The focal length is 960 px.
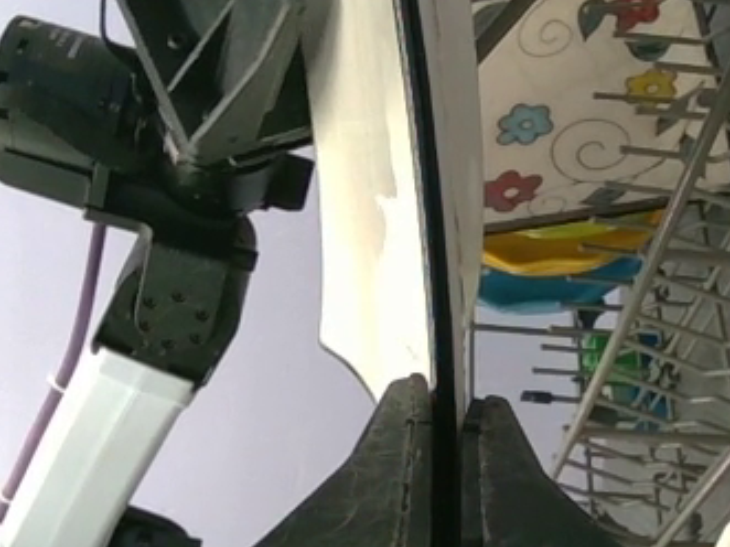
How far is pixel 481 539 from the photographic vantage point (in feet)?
0.271

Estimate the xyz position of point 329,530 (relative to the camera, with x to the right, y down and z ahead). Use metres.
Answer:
(-0.003, 0.023, 0.086)

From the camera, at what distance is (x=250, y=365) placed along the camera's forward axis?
945 mm

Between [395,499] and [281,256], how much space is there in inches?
33.46

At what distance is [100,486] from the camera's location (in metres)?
0.510

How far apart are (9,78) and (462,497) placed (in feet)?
1.168

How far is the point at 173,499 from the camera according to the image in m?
0.953

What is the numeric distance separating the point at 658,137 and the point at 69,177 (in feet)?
1.056

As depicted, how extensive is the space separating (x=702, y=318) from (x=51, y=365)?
606 millimetres

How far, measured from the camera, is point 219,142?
0.319 meters

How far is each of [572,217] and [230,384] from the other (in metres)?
0.501

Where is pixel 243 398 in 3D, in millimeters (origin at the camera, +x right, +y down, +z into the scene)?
(-115, 122, 947)

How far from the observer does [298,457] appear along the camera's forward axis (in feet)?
3.124

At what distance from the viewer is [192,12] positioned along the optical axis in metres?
0.319

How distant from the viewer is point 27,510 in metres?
0.520

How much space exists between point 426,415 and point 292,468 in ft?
2.804

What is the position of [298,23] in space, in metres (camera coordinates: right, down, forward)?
(-0.018, -0.070, 0.273)

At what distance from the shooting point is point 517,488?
0.311 ft
